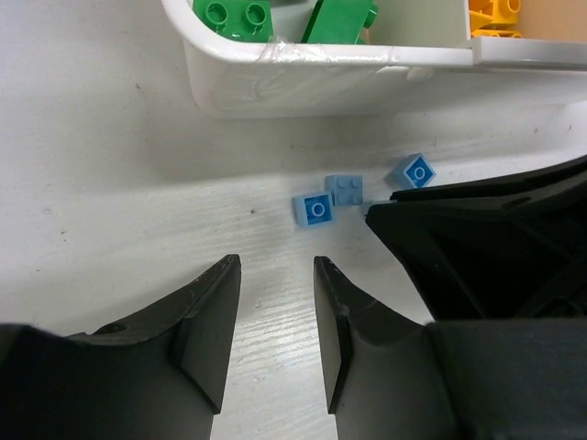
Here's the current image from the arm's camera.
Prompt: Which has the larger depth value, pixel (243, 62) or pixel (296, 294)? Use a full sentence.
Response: As for pixel (243, 62) and pixel (296, 294), the farther away is pixel (296, 294).

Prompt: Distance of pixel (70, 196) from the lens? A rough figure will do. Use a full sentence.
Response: The distance from the camera to pixel (70, 196) is 15 cm.

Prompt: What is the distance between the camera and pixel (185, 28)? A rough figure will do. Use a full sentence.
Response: Pixel (185, 28) appears at a camera distance of 7 cm.

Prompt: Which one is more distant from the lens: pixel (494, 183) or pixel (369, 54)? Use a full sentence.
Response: Checking pixel (494, 183) against pixel (369, 54), the farther from the camera turns out to be pixel (494, 183).

